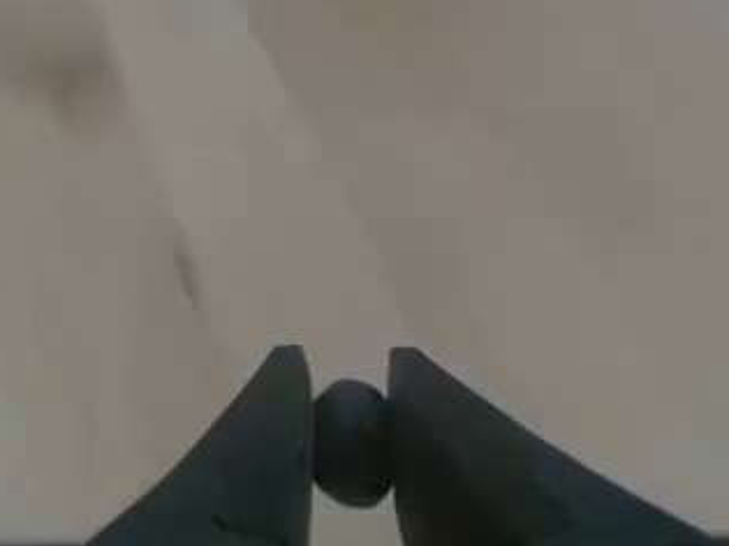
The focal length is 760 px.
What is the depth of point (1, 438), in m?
0.205
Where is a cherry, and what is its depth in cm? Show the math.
Pixel: (350, 440)
Endpoints: (352, 380), (352, 507)
Apparent size = 507 - 380 = 127 px
Physical size ≈ 1.7 cm
Depth = focal length × physical size / apparent size = 760 × 1.7 / 127 = 10.2 cm
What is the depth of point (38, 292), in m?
0.223
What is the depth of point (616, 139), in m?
0.206
